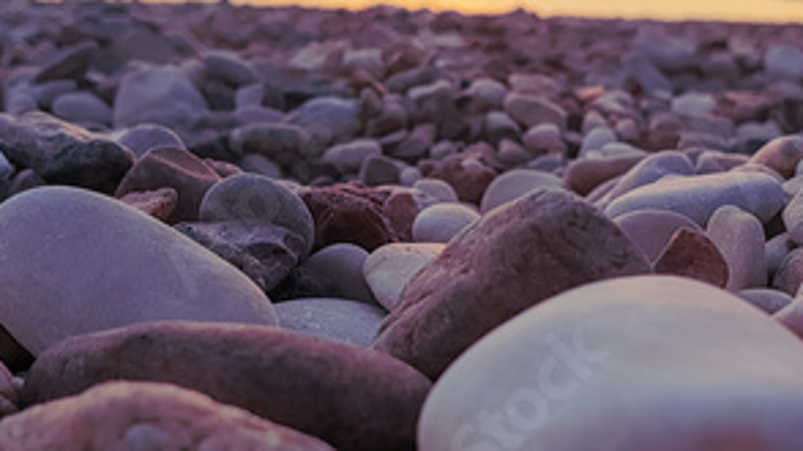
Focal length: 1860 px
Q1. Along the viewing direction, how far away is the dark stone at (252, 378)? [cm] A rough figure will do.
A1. The camera is 28 centimeters from the dark stone at (252, 378).

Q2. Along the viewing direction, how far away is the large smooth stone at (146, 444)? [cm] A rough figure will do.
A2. The camera is 26 centimeters from the large smooth stone at (146, 444).

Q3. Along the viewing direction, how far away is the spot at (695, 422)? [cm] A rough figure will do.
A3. The camera is 23 centimeters from the spot at (695, 422).

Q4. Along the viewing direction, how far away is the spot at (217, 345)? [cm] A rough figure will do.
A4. The camera is 29 centimeters from the spot at (217, 345).

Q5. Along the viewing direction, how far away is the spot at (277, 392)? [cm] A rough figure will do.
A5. The camera is 28 centimeters from the spot at (277, 392).

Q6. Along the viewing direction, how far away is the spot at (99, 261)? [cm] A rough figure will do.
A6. The camera is 34 centimeters from the spot at (99, 261).

